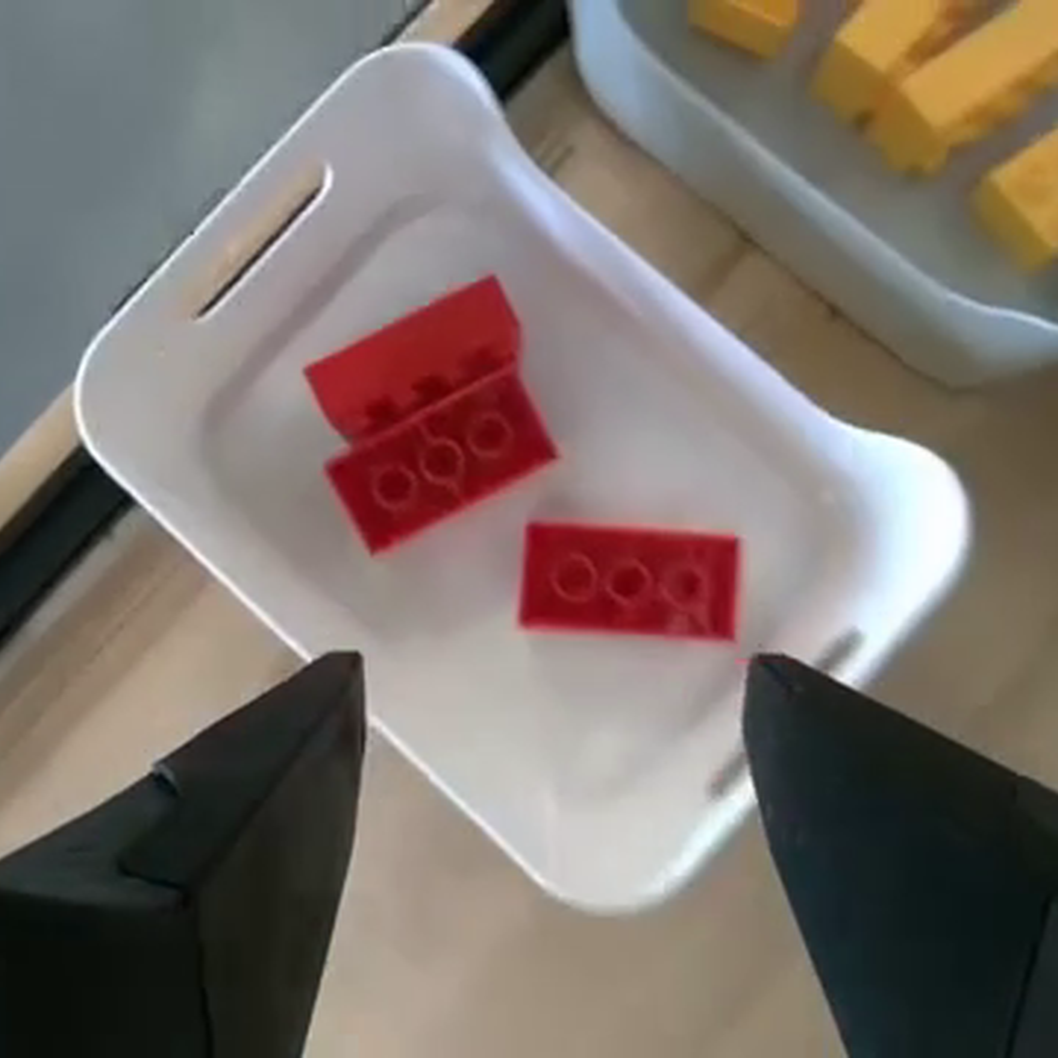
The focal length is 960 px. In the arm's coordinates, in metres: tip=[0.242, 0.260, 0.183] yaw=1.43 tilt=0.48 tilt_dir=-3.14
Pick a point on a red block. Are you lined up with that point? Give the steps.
Red block: at (630, 583)
Going straight down, the gripper lands at: (566, 675)
Offset right in the picture ≈ 0.019 m
Offset up in the picture ≈ 0.027 m
Picture right, in the arm's axes = (cos(yaw), sin(yaw)) = (cos(1.43), sin(1.43)) = (0.140, 0.990)
Picture up, in the arm's axes = (-sin(yaw), cos(yaw)) = (-0.990, 0.140)
Move = offset right × picture right + offset up × picture up = 0.019 × (0.140, 0.990) + 0.027 × (-0.990, 0.140) = (-0.024, 0.023) m
Target = tip + move = (0.242, 0.260) + (-0.024, 0.023) = (0.218, 0.283) m
Distance to move = √((-0.024)² + 0.023²) = 0.033 m
Lined up (within 0.02 m)? 0.033 ≥ 0.02, so no
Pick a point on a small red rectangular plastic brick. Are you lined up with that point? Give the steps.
Small red rectangular plastic brick: at (448, 348)
Going straight down, the gripper lands at: (566, 675)
Offset right in the picture ≈ -0.034 m
Offset up in the picture ≈ 0.095 m
Picture right, in the arm's axes = (cos(yaw), sin(yaw)) = (cos(1.43), sin(1.43)) = (0.140, 0.990)
Picture up, in the arm's axes = (-sin(yaw), cos(yaw)) = (-0.990, 0.140)
Move = offset right × picture right + offset up × picture up = -0.034 × (0.140, 0.990) + 0.095 × (-0.990, 0.140) = (-0.099, -0.020) m
Target = tip + move = (0.242, 0.260) + (-0.099, -0.020) = (0.143, 0.240) m
Distance to move = √((-0.099)² + (-0.020)²) = 0.101 m
Lined up (within 0.02 m)? 0.101 ≥ 0.02, so no
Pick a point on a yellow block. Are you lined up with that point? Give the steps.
Yellow block: at (1053, 192)
Going straight down, the gripper lands at: (566, 675)
Offset right in the picture ≈ 0.149 m
Offset up in the picture ≈ 0.142 m
Picture right, in the arm's axes = (cos(yaw), sin(yaw)) = (cos(1.43), sin(1.43)) = (0.140, 0.990)
Picture up, in the arm's axes = (-sin(yaw), cos(yaw)) = (-0.990, 0.140)
Move = offset right × picture right + offset up × picture up = 0.149 × (0.140, 0.990) + 0.142 × (-0.990, 0.140) = (-0.120, 0.167) m
Target = tip + move = (0.242, 0.260) + (-0.120, 0.167) = (0.122, 0.427) m
Distance to move = √((-0.120)² + 0.167²) = 0.206 m
Lined up (within 0.02 m)? 0.206 ≥ 0.02, so no
